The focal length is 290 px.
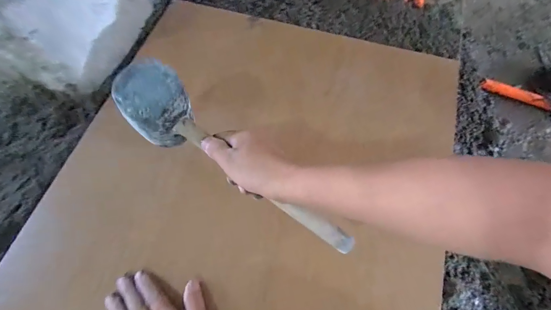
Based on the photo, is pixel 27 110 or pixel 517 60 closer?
pixel 27 110

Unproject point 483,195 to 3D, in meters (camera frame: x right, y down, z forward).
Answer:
(0.161, 0.032, 0.222)

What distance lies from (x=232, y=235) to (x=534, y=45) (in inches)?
29.60

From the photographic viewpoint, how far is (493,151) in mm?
529

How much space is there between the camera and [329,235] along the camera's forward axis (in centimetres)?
34.2

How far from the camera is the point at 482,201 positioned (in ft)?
0.724

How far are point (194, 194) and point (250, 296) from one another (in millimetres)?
168

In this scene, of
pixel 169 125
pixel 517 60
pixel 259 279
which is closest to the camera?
pixel 169 125

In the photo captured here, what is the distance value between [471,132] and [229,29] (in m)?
0.491

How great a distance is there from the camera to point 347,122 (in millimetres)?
489

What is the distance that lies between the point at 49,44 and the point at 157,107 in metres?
0.245

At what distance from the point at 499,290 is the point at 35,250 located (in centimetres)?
69.3

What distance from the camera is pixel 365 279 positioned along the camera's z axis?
0.393 m

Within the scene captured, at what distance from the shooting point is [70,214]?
1.384 feet

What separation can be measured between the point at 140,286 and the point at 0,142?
43.0 cm

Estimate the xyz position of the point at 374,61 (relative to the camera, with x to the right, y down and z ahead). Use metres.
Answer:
(0.184, -0.174, 0.529)

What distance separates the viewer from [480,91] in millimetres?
572

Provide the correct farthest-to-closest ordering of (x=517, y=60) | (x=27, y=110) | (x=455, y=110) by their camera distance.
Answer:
(x=517, y=60) > (x=27, y=110) > (x=455, y=110)

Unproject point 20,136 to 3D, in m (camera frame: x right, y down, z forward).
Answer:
(-0.491, -0.036, 0.548)

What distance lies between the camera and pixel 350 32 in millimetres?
575

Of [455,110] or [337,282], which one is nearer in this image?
[337,282]

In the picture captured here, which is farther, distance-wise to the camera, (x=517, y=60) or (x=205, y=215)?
(x=517, y=60)

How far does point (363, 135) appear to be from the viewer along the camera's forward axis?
48.2 centimetres
